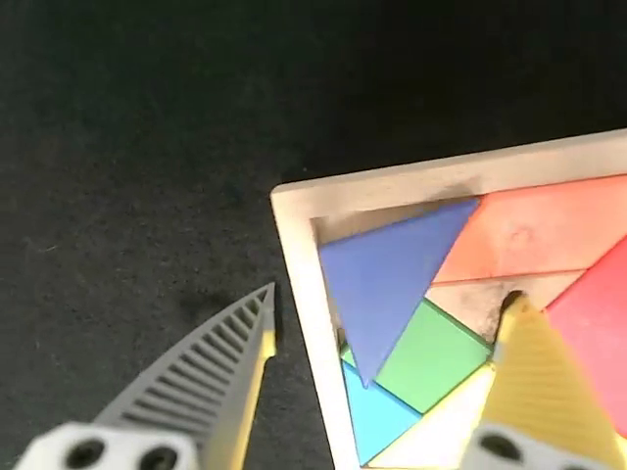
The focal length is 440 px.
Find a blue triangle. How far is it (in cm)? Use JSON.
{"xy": [382, 269], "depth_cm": 12.1}
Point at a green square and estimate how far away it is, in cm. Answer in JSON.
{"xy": [436, 352], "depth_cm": 13.7}
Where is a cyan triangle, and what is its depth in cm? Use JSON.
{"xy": [379, 416], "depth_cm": 15.0}
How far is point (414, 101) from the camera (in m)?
0.115
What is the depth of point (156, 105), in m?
0.126
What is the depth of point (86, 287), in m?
0.155
